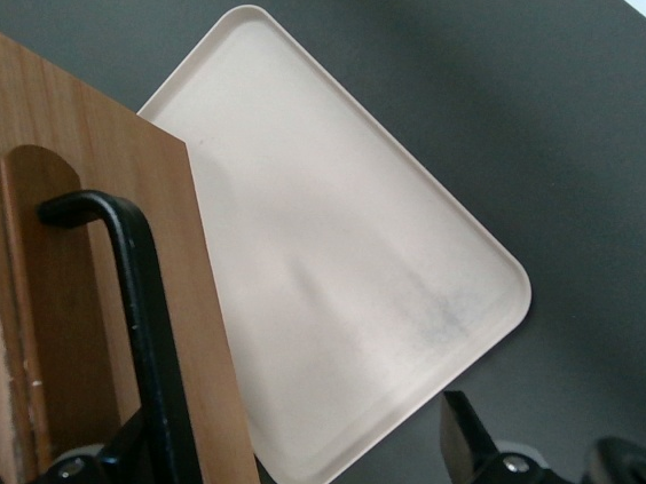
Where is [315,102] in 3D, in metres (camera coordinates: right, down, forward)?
(-0.007, -0.126, 0.400)

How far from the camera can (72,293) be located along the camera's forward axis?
150mm

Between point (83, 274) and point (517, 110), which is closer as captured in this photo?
point (83, 274)

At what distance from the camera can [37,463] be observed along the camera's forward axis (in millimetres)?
122

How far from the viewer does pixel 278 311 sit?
0.396 m

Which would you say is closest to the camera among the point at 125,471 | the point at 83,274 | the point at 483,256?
the point at 125,471

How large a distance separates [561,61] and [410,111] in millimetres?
121

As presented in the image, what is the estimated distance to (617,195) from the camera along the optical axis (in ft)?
1.051

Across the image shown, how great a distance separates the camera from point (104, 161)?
7.71 inches

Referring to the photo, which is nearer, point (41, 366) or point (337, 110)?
point (41, 366)

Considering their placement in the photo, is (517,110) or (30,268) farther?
(517,110)

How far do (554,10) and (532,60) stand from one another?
1.65 inches

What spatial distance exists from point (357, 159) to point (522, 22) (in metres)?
0.171

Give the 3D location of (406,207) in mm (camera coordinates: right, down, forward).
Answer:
(69, -29, 368)

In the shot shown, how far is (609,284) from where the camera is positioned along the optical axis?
31.8 cm

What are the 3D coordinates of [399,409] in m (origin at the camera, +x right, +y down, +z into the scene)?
(0.062, 0.136, 0.355)

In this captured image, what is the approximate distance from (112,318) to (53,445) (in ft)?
0.159

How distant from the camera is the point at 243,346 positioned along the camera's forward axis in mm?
403

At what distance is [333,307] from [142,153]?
0.210 meters

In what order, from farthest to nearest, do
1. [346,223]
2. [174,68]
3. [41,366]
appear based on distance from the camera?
[174,68] → [346,223] → [41,366]

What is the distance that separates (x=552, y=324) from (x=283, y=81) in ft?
1.015

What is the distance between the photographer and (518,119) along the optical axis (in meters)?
0.346

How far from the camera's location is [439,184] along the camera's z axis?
0.354 metres
